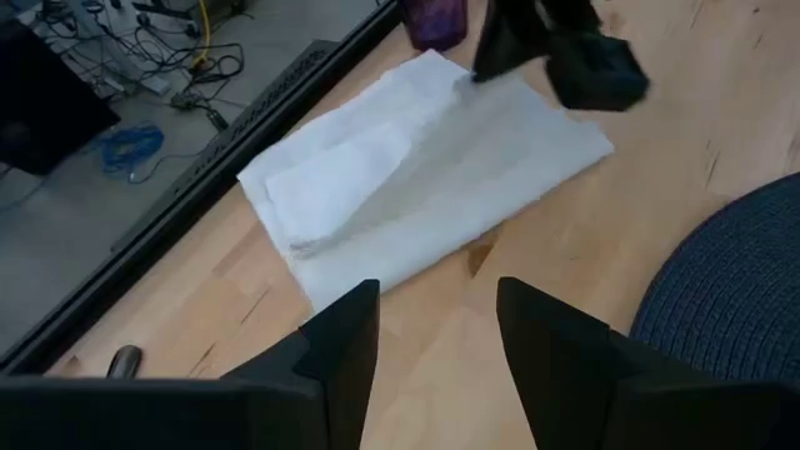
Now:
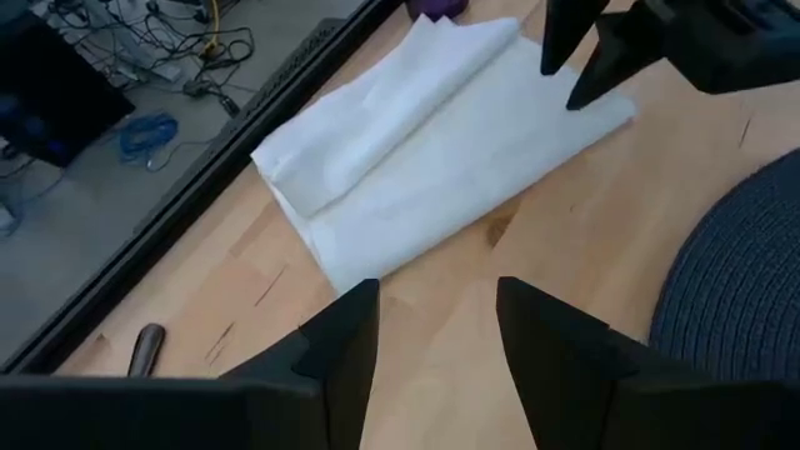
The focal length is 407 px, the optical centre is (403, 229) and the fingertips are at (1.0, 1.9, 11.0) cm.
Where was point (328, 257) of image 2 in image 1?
[312, 280]
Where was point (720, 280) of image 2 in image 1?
[689, 312]
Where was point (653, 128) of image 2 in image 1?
[629, 164]
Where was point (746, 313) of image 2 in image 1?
[713, 345]
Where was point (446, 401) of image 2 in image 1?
[429, 425]
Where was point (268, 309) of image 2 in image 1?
[250, 330]
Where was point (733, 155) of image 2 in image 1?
[701, 192]
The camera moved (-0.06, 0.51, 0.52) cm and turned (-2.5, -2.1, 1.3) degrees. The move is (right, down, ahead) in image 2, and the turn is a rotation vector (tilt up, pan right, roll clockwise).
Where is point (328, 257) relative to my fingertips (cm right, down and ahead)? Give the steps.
Match in image 1: (312, 280)
Lens distortion: small
Corrected for the turn = (312, 280) rotated by (2.5, 2.1, -1.3) degrees = (329, 264)
Disparity in y = 264 - 257 = 7 px, too small to triangulate
Estimated depth ≈ 28.3 cm
Right of the camera = (x - centre x) * depth / focal length = (328 - 403) * 28.3 / 407 = -5.2 cm
Down from the camera = (y - centre y) * depth / focal length = (257 - 229) * 28.3 / 407 = 1.9 cm
Offset = (right, down, depth) - fingertips = (-5.2, 1.9, 28.3) - (1.0, 1.9, 11.0) = (-6.2, 0.0, 17.3) cm
Would the fingertips close on that exact spot? no
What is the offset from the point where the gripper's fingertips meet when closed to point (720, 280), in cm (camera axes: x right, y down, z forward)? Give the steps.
Match in image 1: (689, 312)
Lens distortion: small
Corrected for the turn = (689, 312) rotated by (2.5, 2.1, -1.3) degrees = (711, 289)
Disparity in x = 711 - 720 = -9 px, too small to triangulate
Estimated depth ≈ 20.6 cm
Right of the camera ≈ 16.3 cm
Down from the camera ≈ 2.6 cm
Offset = (right, down, depth) - fingertips = (16.3, 2.6, 20.6) - (1.0, 1.9, 11.0) = (15.3, 0.7, 9.6) cm
Would the fingertips close on that exact spot? no
